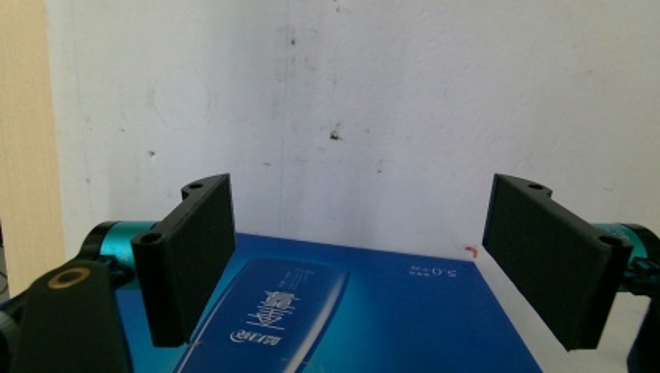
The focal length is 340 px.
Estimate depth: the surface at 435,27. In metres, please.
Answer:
0.233 m
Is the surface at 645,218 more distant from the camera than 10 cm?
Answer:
yes
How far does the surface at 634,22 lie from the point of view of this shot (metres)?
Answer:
0.216 m
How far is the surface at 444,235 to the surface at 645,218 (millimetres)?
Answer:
136 mm
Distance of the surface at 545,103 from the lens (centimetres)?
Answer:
23.1 cm
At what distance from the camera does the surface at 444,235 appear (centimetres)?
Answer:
25.8 cm
